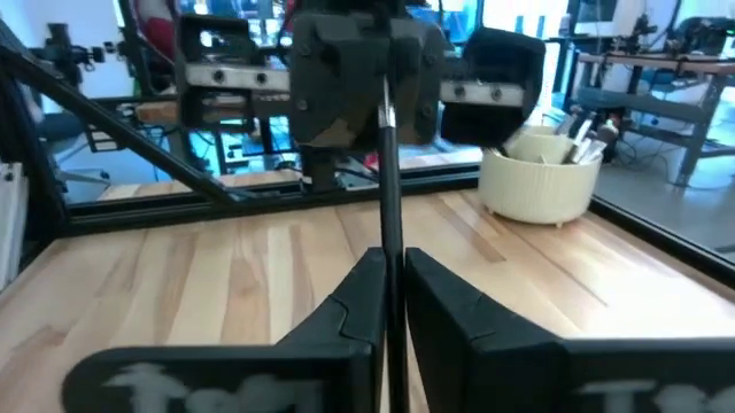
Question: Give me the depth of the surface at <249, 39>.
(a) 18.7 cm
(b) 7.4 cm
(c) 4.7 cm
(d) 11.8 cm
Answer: a

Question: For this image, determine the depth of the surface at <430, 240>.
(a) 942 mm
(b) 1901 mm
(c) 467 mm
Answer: c

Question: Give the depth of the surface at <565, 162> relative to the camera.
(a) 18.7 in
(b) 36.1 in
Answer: a

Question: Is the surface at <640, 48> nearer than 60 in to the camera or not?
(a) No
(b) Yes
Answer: a

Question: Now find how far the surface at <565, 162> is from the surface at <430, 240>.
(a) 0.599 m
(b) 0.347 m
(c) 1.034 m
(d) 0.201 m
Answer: d

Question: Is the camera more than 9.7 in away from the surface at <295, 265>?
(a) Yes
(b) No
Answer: a

